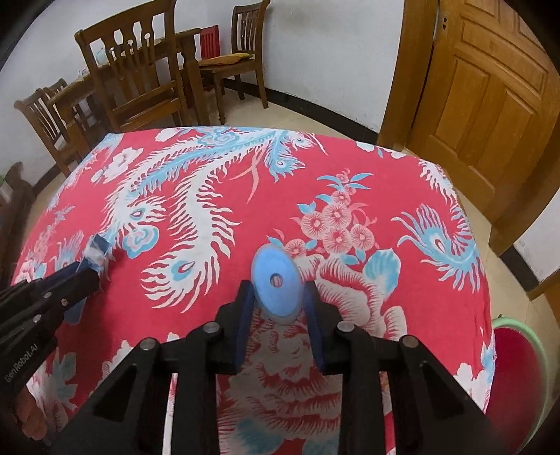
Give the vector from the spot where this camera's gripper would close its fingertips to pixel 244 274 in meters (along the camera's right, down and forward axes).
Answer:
(-0.023, -0.009, 0.008)

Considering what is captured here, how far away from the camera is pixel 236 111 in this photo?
1492 mm

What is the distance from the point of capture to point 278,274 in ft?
0.432

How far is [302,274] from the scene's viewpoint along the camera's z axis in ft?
0.445

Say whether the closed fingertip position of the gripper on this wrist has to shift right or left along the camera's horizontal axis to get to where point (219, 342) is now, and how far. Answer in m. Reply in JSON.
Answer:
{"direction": "left", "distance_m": 0.024}

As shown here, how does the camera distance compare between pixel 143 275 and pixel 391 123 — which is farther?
pixel 391 123

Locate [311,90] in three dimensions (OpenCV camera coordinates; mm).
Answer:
(222, -952, 1207)

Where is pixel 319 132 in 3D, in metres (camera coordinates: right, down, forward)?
(0.260, -0.633, 1.256)

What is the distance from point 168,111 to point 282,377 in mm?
1064

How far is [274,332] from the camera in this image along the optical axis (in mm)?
115

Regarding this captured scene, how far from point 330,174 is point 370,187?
3.9 cm

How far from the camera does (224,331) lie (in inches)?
3.09

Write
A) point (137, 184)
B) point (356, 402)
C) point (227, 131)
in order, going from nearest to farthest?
point (356, 402)
point (137, 184)
point (227, 131)

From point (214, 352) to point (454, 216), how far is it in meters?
0.230

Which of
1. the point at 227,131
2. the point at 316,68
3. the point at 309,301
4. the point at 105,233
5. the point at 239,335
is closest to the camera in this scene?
the point at 239,335

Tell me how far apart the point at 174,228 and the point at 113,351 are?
4.32 inches

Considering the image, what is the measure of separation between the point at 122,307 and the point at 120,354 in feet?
0.119

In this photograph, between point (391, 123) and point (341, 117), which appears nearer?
point (391, 123)

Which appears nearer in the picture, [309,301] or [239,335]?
[239,335]

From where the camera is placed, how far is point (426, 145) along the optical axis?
1.014 metres

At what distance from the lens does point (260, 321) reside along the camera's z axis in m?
0.119

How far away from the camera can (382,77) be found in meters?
0.795

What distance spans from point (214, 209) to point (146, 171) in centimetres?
11.9

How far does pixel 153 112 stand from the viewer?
735mm

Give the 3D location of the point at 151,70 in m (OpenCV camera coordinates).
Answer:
(-0.529, -0.673, 0.586)

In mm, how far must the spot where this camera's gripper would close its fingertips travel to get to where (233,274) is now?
32

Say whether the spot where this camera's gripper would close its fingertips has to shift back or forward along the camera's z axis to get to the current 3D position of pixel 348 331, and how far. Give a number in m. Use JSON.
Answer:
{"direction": "back", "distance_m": 0.055}
